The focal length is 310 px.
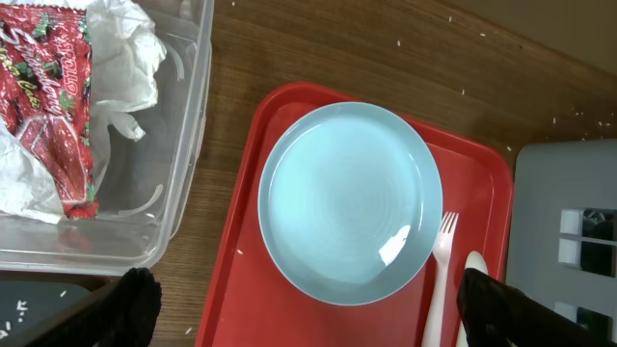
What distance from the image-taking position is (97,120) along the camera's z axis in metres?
0.216

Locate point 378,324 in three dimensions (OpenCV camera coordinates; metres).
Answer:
(0.069, 0.149, 0.309)

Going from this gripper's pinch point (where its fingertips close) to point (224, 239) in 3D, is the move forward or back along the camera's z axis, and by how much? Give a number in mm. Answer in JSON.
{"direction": "forward", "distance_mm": 164}

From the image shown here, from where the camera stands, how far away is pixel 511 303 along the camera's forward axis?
2.80 inches

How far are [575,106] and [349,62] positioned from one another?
1.062 ft

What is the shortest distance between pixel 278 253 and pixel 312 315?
0.071 metres

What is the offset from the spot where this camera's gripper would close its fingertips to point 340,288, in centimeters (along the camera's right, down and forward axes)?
(3.0, 7.2, 19.5)

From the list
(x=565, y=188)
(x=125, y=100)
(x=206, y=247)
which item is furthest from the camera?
(x=565, y=188)

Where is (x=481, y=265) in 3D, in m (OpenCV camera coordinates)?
(0.190, 0.100, 0.342)

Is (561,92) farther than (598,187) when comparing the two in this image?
Yes

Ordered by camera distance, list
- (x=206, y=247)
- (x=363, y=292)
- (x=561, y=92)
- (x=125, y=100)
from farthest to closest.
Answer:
(x=561, y=92), (x=363, y=292), (x=206, y=247), (x=125, y=100)

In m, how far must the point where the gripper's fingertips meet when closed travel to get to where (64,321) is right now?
0.059

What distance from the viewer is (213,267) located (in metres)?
0.270

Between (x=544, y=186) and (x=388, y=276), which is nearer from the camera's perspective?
(x=388, y=276)

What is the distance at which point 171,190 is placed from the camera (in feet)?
0.844

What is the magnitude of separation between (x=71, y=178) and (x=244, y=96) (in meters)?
0.146

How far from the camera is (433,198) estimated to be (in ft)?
1.030

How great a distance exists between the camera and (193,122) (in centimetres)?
26.5

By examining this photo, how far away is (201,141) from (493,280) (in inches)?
9.55

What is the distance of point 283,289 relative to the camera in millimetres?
284

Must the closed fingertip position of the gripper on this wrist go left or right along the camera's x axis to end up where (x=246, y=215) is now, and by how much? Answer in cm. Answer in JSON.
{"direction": "left", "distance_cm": 5.4}

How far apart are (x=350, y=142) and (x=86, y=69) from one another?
215 millimetres

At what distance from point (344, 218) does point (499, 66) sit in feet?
0.889

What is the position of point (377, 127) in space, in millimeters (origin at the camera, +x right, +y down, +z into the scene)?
(67, -46, 308)

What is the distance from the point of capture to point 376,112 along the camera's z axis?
300 millimetres

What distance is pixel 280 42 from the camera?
0.972 feet
